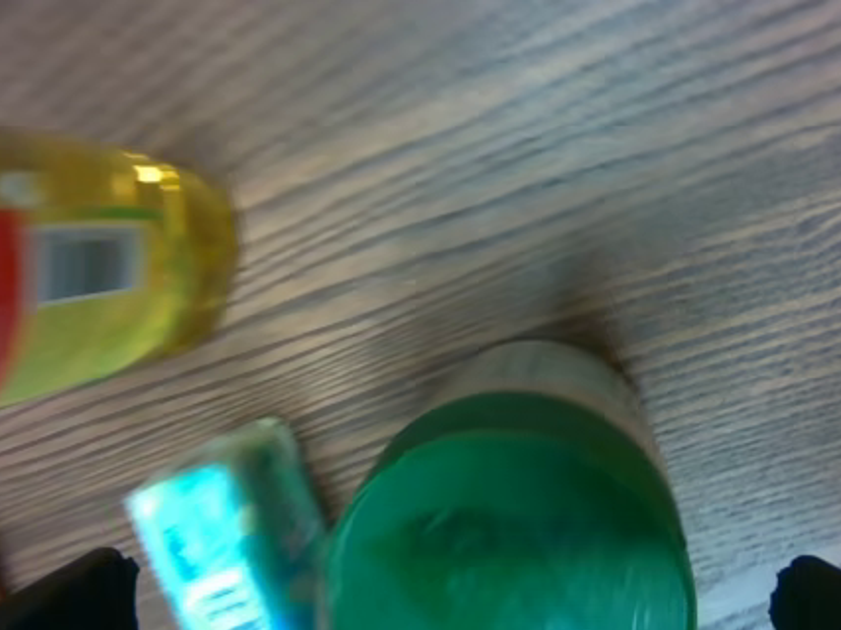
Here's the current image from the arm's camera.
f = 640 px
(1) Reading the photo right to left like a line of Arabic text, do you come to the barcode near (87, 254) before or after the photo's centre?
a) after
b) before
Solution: a
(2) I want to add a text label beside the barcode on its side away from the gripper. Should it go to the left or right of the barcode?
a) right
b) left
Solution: b
